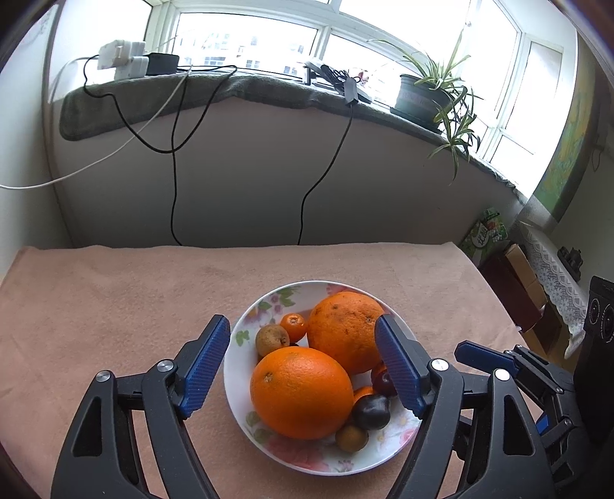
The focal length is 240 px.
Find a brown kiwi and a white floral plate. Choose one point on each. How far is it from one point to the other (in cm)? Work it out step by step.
Brown kiwi: pixel (271, 336), depth ≈ 16.7 cm
White floral plate: pixel (307, 456), depth ≈ 11.8 cm
Gap across the image ≈ 8.3 cm
Depth gap = 16.7 − 11.8 = 4.9 cm
Distance = √(gap across the image² + depth gap²) = √(8.3² + 4.9²) = 9.6 cm
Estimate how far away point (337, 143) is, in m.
0.365
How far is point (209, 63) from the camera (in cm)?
74.9
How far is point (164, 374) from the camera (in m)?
0.066
